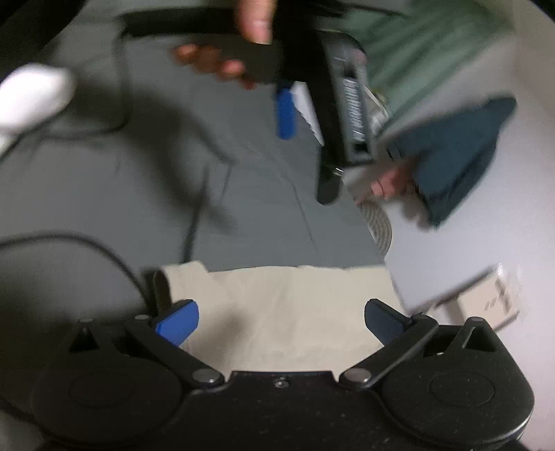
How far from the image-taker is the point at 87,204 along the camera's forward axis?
0.482ft

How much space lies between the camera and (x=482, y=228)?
4.181ft

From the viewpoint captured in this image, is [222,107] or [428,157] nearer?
[222,107]

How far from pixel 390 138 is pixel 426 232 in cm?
65.2

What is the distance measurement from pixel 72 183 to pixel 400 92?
1492 millimetres

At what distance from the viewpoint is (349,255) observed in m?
0.413

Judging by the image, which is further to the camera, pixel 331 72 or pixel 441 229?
pixel 441 229

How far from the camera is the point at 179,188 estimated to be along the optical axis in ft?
0.718

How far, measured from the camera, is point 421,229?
153.6cm

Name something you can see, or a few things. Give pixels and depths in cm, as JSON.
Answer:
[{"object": "dark hanging clothing", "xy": [458, 152], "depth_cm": 109.2}, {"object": "beige garment", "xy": [291, 312], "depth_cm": 23.5}]

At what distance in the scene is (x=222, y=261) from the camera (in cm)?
21.2

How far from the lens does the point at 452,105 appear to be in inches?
49.02

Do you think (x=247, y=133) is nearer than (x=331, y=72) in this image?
No

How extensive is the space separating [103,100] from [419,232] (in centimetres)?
174.6

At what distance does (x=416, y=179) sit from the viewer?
1199 mm

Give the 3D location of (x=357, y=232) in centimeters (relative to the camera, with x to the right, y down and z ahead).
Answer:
(15.6, -1.5, 51.4)

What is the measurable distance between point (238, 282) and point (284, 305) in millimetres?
51

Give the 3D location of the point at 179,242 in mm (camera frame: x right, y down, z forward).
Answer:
(-79, 2, 190)
